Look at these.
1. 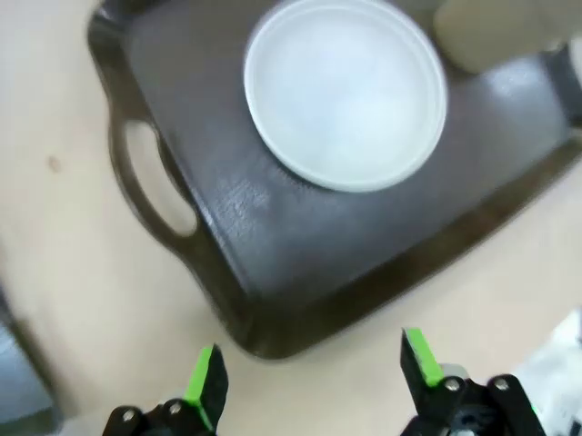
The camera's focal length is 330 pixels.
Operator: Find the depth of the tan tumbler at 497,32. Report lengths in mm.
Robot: 161
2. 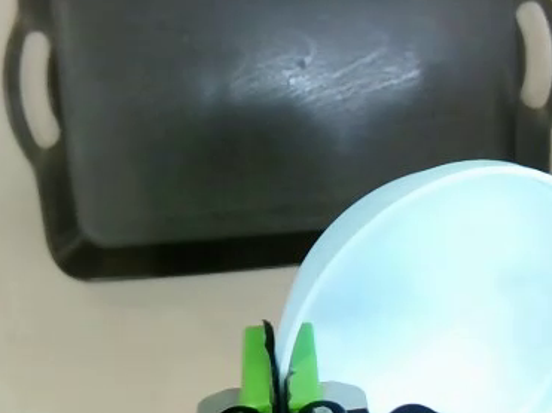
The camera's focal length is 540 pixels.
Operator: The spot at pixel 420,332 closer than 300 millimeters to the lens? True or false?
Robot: True
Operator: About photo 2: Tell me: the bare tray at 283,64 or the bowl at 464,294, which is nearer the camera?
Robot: bowl
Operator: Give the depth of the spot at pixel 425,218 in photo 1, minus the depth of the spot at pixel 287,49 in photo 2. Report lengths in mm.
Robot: -138
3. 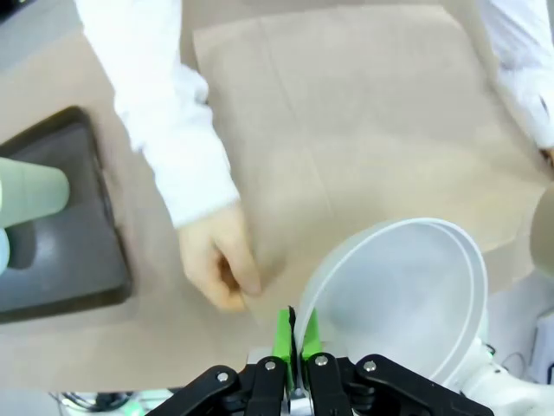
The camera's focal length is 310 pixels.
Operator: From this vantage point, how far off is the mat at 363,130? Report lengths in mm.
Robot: 360
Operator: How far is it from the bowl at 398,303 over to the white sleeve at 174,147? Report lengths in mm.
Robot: 212
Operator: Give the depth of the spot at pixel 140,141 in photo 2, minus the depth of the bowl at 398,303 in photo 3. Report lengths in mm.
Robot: 215
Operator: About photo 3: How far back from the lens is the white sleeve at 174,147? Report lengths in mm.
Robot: 258
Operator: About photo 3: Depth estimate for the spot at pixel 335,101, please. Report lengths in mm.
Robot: 360
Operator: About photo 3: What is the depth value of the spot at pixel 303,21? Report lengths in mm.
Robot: 353
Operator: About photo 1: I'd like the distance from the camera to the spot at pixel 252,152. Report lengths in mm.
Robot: 218
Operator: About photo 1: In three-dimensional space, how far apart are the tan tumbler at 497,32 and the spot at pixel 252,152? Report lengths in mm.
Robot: 191
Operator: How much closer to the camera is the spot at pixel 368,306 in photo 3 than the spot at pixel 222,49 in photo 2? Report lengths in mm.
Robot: 212
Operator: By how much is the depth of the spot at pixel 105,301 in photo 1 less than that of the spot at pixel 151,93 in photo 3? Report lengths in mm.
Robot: 33
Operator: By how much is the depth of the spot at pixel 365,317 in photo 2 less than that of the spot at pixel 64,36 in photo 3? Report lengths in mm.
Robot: 181
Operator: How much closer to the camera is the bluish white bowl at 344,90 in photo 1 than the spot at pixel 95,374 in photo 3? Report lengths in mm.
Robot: 191
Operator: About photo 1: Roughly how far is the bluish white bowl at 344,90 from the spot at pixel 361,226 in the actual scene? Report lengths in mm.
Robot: 98
